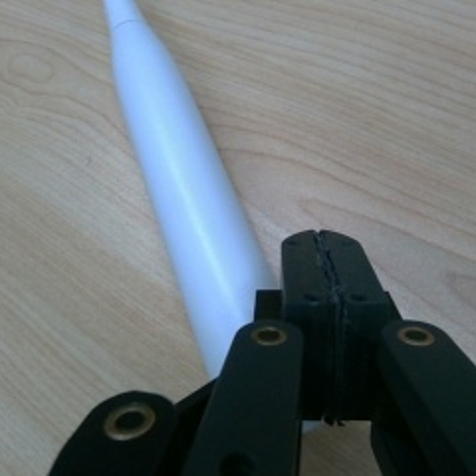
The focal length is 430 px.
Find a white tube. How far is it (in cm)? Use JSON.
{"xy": [219, 262], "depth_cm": 12.0}
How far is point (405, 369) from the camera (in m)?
0.062
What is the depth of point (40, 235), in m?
0.148
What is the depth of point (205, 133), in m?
0.143
